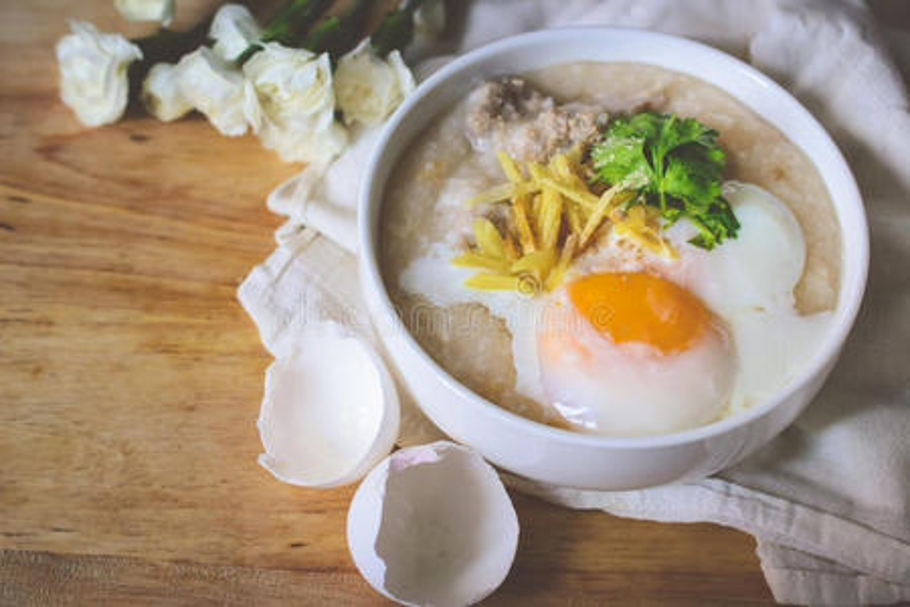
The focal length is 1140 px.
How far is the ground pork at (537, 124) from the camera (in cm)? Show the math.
Edges: (465, 102), (593, 139)
True span ≈ 4.6 cm
Apparent span = √((593 - 465)² + (139 - 102)²) = 133 px
Depth = focal length × true span / apparent span = 1140 × 4.6 / 133 = 39.4 cm
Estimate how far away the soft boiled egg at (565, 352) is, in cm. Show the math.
Edges: (399, 312), (825, 314)
True span ≈ 13.2 cm
Apparent span = √((825 - 399)² + (314 - 312)²) = 426 px
Depth = focal length × true span / apparent span = 1140 × 13.2 / 426 = 35.3 cm
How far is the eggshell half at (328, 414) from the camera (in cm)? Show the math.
Edges: (326, 320), (326, 488)
True span ≈ 5.5 cm
Apparent span = 488 - 320 = 168 px
Depth = focal length × true span / apparent span = 1140 × 5.5 / 168 = 37.3 cm
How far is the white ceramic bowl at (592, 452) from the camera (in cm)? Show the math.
Edges: (360, 257), (868, 257)
True span ≈ 15.6 cm
Apparent span = 868 - 360 = 508 px
Depth = focal length × true span / apparent span = 1140 × 15.6 / 508 = 35.0 cm
